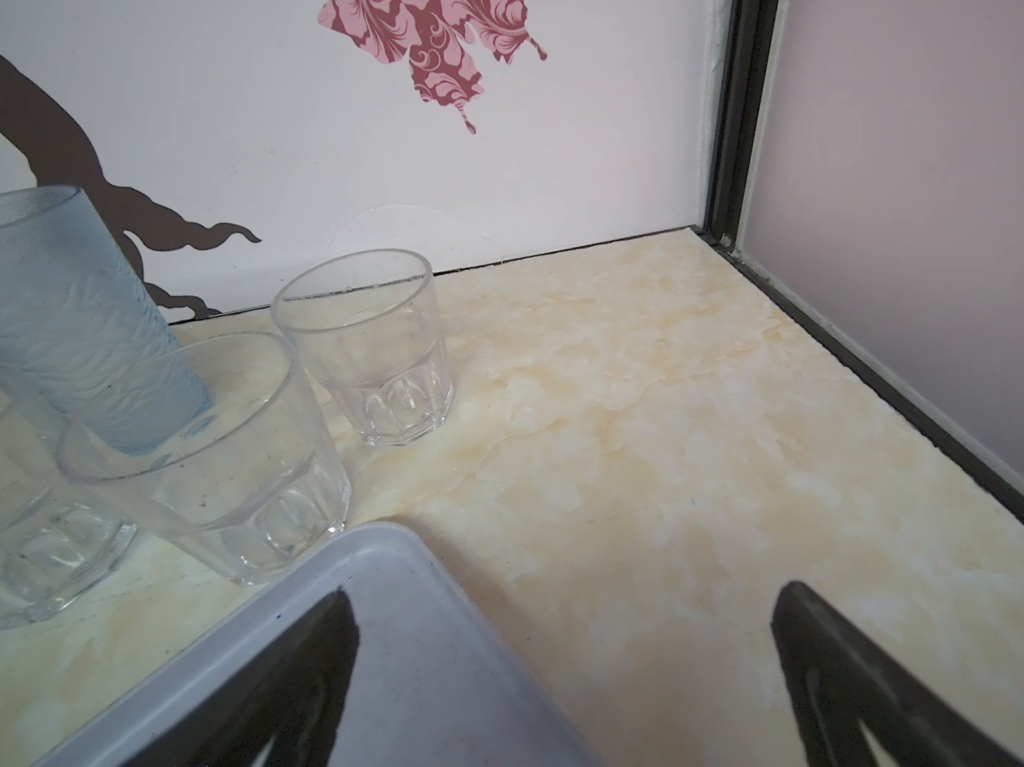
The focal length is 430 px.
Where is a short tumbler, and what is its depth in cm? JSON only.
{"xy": [242, 489], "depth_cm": 17.5}
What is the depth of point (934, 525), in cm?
20.3
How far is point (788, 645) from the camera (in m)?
0.091
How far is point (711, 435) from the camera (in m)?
0.254
